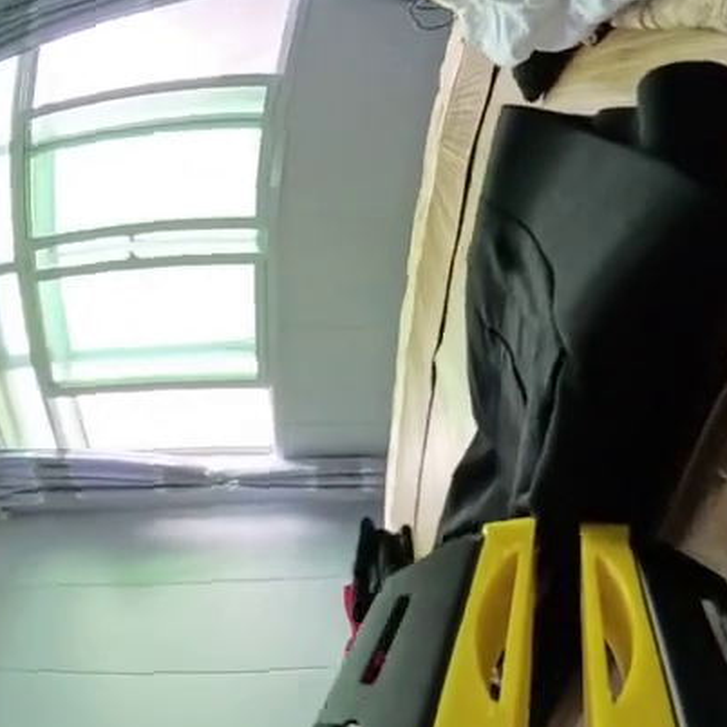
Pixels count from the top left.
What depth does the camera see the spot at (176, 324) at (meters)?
2.937 meters.
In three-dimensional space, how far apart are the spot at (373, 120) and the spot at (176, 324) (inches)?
57.2 inches.
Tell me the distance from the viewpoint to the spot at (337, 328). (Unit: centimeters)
276.6 centimeters.
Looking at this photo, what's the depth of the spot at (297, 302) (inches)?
107.3 inches.
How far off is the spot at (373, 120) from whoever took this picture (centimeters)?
233.2 centimeters.
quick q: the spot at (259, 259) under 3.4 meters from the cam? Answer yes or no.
Yes.
